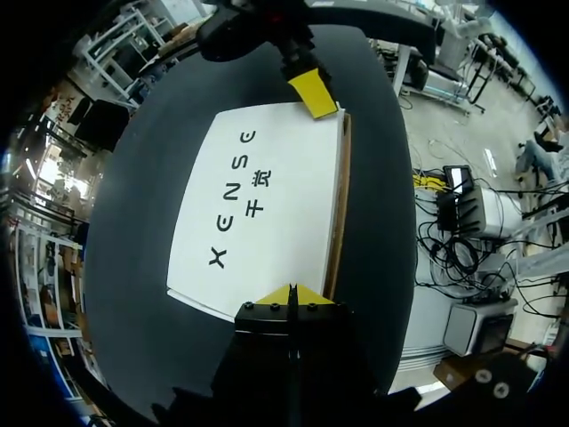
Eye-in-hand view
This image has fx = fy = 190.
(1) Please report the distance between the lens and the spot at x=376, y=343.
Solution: 13.2 centimeters.
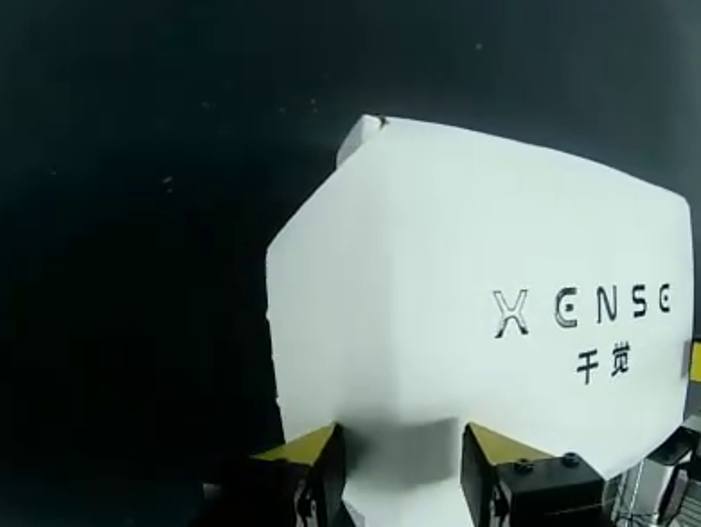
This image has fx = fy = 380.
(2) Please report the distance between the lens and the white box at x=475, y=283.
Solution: 11.2 centimeters.
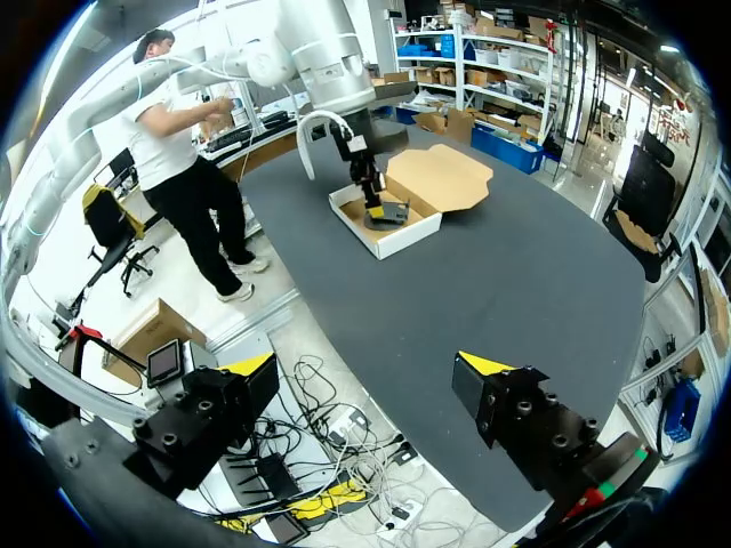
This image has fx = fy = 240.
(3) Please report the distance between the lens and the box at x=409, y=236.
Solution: 41.9 centimeters.
